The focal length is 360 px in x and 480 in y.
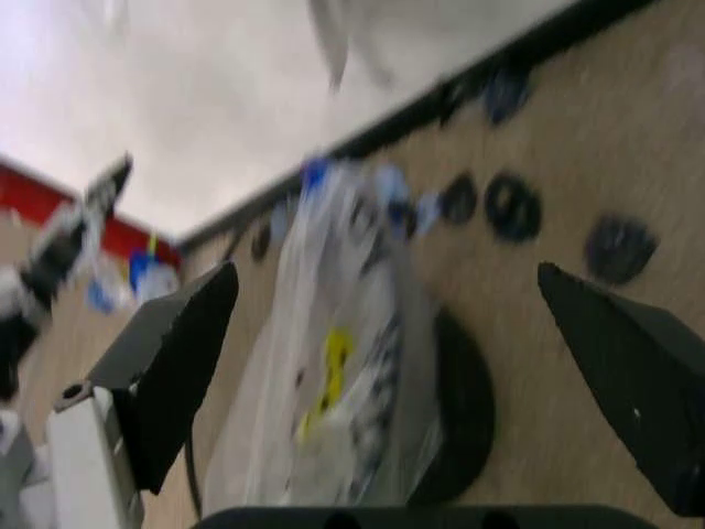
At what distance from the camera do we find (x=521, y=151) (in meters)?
0.478

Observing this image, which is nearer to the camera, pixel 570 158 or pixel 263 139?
pixel 570 158

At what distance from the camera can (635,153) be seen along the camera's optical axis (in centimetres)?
39.8

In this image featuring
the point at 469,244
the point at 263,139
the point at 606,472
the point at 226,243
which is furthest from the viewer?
the point at 226,243

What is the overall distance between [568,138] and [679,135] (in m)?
0.103

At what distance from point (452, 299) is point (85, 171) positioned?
73.6 centimetres

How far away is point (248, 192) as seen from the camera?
766 mm

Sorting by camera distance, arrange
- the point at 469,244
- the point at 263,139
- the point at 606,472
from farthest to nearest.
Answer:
the point at 263,139 > the point at 469,244 > the point at 606,472

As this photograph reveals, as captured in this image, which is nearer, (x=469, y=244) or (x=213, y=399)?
(x=469, y=244)

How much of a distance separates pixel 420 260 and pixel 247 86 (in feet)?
1.083

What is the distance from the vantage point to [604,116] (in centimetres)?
42.5

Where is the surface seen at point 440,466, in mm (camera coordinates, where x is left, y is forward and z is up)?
(-116, 448, -188)

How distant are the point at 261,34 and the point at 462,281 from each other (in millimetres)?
369

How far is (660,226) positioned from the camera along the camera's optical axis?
1.214 feet

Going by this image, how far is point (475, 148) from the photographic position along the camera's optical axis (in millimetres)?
522

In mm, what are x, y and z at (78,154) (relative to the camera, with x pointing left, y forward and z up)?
(517, 679, 162)

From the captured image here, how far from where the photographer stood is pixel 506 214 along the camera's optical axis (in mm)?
471

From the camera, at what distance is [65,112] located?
1.955ft

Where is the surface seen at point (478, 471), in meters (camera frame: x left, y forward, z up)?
(-0.155, 0.422, -0.181)

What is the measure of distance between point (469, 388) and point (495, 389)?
0.101 ft

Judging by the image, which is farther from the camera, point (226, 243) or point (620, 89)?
point (226, 243)

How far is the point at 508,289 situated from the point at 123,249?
2.921ft

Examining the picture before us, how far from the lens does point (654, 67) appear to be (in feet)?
1.324
